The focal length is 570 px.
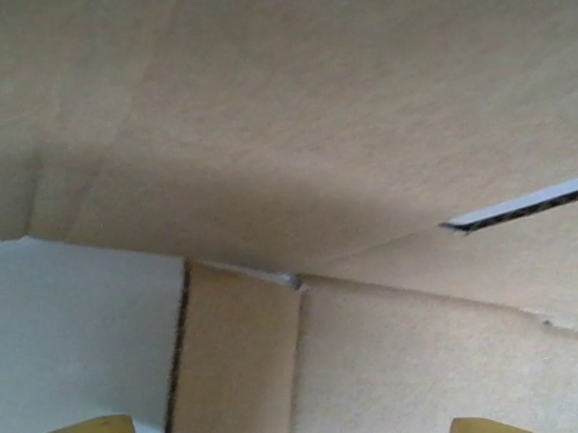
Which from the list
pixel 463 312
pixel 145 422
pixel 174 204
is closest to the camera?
pixel 174 204

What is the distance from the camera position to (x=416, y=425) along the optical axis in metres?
0.140

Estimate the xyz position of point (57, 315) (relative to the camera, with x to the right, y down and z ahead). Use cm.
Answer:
(-4.5, 1.9, 10.9)

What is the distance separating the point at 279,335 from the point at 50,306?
1.89 inches

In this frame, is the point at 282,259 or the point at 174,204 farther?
the point at 282,259

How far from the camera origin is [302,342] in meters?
0.129

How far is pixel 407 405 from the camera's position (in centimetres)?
14.0

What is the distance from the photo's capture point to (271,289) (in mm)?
124

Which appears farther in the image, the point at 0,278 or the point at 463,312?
the point at 463,312

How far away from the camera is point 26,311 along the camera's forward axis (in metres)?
0.107

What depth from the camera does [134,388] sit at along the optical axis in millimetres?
113

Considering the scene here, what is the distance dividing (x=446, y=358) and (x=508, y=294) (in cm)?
2.4

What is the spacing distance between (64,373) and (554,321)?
0.133 meters

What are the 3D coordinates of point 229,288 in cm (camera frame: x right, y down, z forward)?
(-1.2, 1.5, 11.5)

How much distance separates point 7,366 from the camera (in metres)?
0.104

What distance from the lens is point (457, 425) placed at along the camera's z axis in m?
0.090

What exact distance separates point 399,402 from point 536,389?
4.8 centimetres

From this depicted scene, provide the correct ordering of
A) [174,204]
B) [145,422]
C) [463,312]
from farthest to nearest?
[463,312], [145,422], [174,204]

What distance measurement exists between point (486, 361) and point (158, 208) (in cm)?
10.6

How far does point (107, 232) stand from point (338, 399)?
6.6 centimetres

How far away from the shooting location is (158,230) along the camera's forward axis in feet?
0.336

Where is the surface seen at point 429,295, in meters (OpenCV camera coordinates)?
(0.036, 0.021, 0.146)
